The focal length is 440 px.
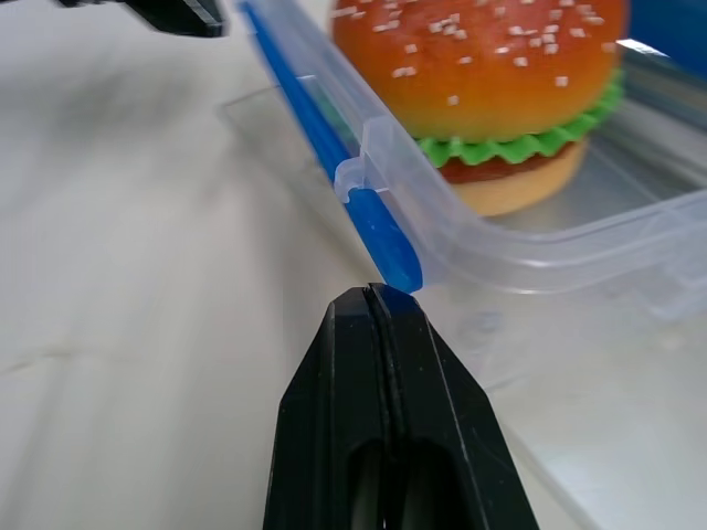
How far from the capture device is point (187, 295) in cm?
18.3

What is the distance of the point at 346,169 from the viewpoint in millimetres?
122

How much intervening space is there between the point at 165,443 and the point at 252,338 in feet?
0.15

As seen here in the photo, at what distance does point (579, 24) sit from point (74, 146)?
0.27m

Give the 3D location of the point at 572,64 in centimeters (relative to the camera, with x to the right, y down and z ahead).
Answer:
(7.4, -6.5, 14.1)

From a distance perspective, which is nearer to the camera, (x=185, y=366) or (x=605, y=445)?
(x=605, y=445)

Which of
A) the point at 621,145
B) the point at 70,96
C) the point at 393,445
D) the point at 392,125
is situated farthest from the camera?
the point at 70,96

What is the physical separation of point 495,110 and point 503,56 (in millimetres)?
16

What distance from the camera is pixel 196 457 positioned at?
5.55 inches

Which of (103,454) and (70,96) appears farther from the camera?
(70,96)

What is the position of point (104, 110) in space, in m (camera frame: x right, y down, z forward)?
(-0.156, -0.099, 0.281)

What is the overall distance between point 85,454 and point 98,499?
0.055 feet

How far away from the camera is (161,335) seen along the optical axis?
172 millimetres

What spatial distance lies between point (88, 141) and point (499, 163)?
0.772 ft

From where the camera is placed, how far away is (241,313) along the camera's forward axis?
0.17 metres

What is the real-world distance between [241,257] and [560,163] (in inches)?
5.44

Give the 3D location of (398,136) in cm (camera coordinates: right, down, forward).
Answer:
(1.3, -3.2, 10.9)

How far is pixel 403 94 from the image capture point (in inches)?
5.57

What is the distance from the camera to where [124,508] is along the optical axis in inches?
5.22

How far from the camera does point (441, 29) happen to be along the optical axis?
13.7 centimetres

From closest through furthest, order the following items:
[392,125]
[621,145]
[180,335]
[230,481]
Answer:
[392,125]
[230,481]
[180,335]
[621,145]

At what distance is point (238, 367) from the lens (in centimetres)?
16.0

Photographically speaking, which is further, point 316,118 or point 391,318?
point 316,118
